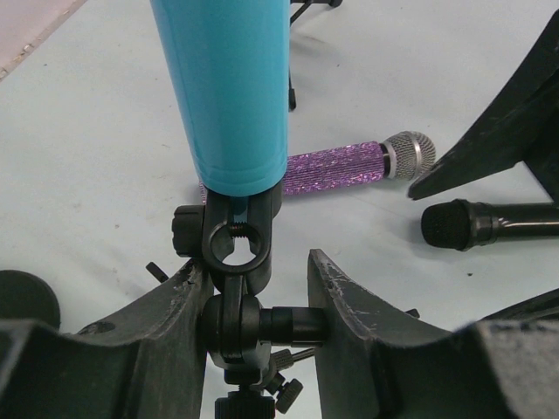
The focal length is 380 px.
estimated depth of the surface at (500, 273):
14.6 in
extra camera distance the surface at (351, 131) compared to the surface at (552, 87):
9.6 in
depth reading for the surface at (80, 60):
18.4 in
the surface at (84, 297) camera depth:
13.7 in
nearest pick (the surface at (268, 164), the surface at (369, 320)):
the surface at (369, 320)
the surface at (369, 320) to the surface at (500, 273) dist:
13.9 in
